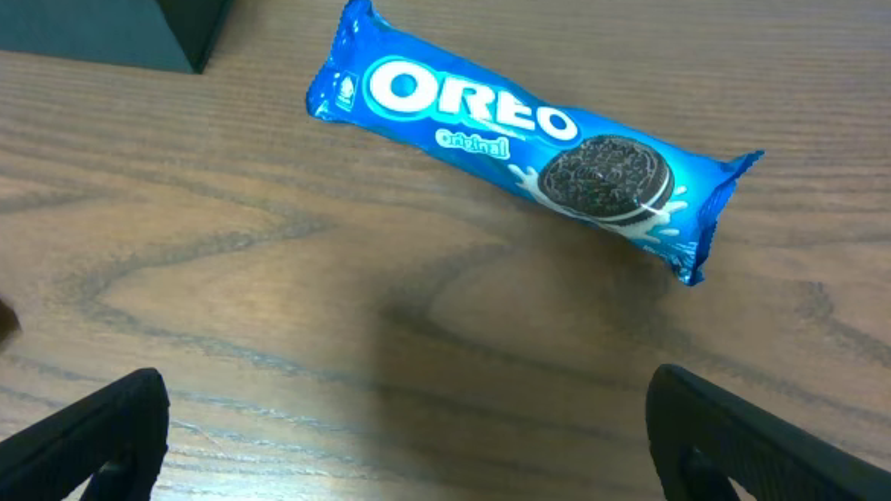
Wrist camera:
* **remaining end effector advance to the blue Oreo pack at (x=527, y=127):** 118 mm.
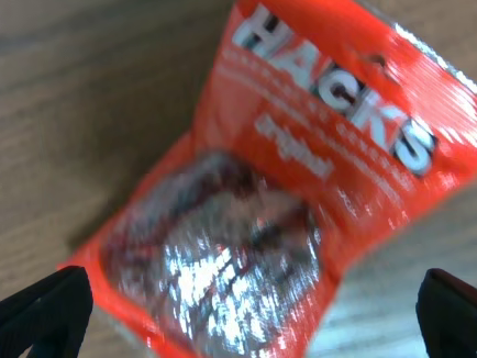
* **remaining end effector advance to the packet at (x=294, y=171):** 43 mm.
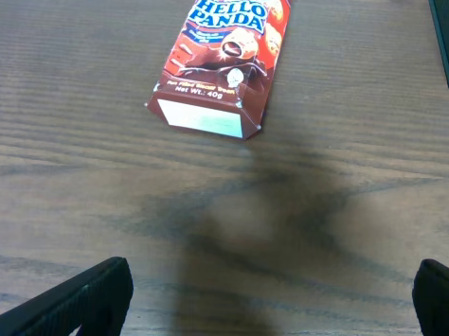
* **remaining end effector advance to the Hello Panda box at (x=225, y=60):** 137 mm.
